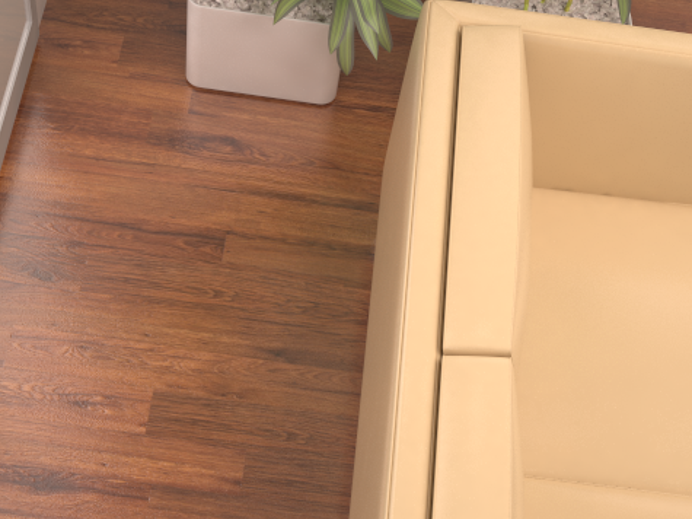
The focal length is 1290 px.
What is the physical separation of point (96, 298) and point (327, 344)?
0.59 m

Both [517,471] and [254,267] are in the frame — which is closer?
[517,471]

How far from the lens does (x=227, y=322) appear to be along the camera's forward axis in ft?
10.5

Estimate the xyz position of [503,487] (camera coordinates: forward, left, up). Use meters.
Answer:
(2.10, -0.26, -0.37)

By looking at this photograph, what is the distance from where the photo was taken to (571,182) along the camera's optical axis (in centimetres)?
305

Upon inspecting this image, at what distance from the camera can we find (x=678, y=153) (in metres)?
2.97

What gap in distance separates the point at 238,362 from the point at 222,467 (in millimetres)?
290

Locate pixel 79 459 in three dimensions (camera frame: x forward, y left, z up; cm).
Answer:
(294, 62, -46)

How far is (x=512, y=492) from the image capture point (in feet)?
6.90

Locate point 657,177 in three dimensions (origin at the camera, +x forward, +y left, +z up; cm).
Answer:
(302, -71, 18)

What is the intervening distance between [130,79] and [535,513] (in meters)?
1.76

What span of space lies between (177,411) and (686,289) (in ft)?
3.94

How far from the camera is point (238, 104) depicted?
3622mm

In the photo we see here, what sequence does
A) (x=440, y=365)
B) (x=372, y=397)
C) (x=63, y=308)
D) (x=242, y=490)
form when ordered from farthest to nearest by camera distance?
(x=63, y=308) > (x=242, y=490) > (x=372, y=397) > (x=440, y=365)

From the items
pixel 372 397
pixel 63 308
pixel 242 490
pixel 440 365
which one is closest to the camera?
pixel 440 365

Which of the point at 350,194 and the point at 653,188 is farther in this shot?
the point at 350,194

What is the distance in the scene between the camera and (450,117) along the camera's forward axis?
2.61 m

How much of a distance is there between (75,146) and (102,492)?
1.03 meters

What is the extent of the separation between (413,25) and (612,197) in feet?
3.48

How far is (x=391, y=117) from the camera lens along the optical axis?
3661 mm

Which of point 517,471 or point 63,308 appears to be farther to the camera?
point 63,308

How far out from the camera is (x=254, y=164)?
11.5ft

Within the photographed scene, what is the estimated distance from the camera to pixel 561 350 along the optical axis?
278 cm
